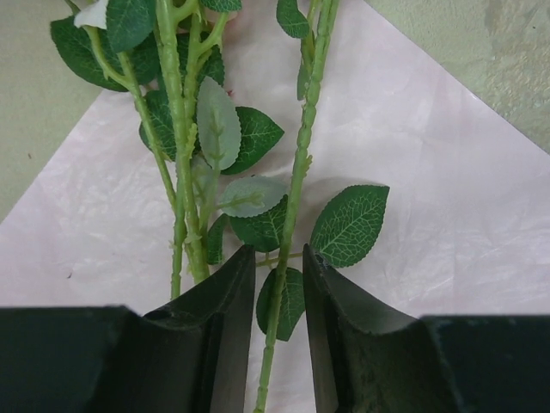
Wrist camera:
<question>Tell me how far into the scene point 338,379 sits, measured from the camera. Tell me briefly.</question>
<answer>The estimated depth of point 338,379 from the camera is 2.5 inches.</answer>
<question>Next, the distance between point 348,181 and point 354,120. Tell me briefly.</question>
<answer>Point 354,120 lies at a distance from point 348,181 of about 1.2 inches.</answer>
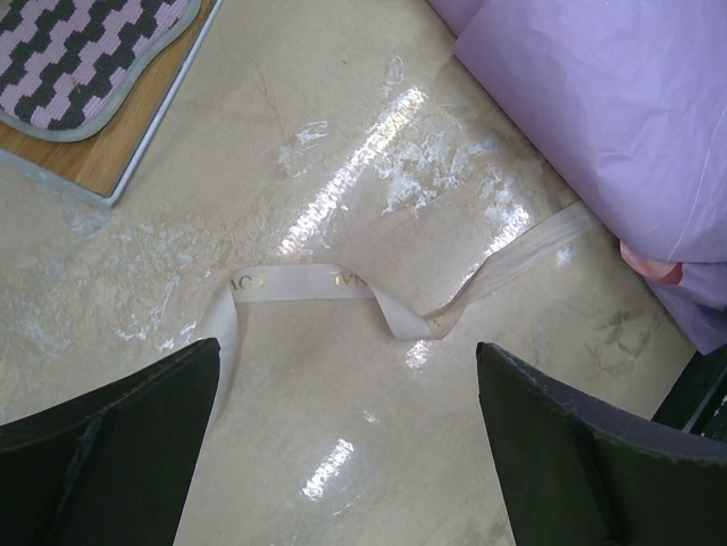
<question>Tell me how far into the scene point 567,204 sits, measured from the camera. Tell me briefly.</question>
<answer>The estimated depth of point 567,204 from the camera is 13.5 inches.</answer>
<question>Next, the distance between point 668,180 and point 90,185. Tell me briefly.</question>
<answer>Point 90,185 lies at a distance from point 668,180 of about 14.6 inches.</answer>
